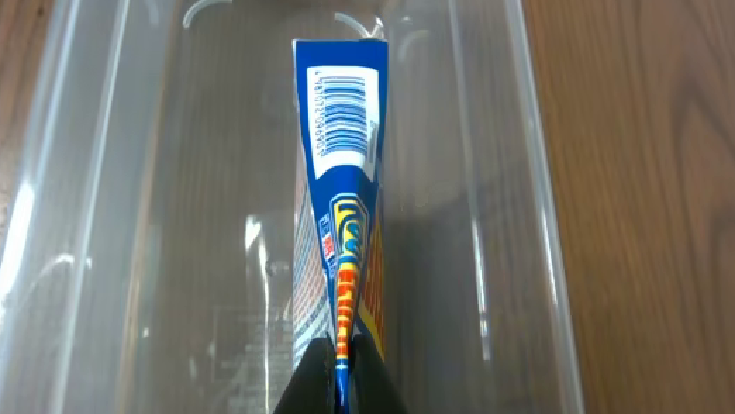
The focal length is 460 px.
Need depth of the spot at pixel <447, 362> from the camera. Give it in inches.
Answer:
8.4 in
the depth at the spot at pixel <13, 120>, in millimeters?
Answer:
184 mm
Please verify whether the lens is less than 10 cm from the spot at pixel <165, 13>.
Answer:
no
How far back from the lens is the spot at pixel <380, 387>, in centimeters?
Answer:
7.1 cm
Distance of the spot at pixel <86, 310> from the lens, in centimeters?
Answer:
17.3 cm
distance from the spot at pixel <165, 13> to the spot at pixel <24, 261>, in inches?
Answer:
5.2 in
